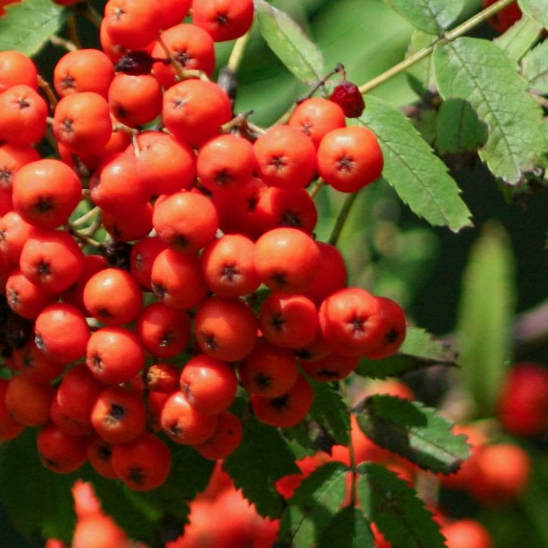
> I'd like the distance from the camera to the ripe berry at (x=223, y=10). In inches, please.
9.5 in
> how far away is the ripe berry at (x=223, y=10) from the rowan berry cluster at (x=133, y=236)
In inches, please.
1.5 in
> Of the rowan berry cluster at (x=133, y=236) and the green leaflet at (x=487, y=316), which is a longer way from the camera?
The green leaflet
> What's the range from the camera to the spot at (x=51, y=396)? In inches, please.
9.3 in
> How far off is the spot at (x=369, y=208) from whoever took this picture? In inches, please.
13.0 in
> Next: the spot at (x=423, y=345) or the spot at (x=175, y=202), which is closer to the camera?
The spot at (x=175, y=202)
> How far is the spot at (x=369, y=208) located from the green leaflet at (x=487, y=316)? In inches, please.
2.0 in
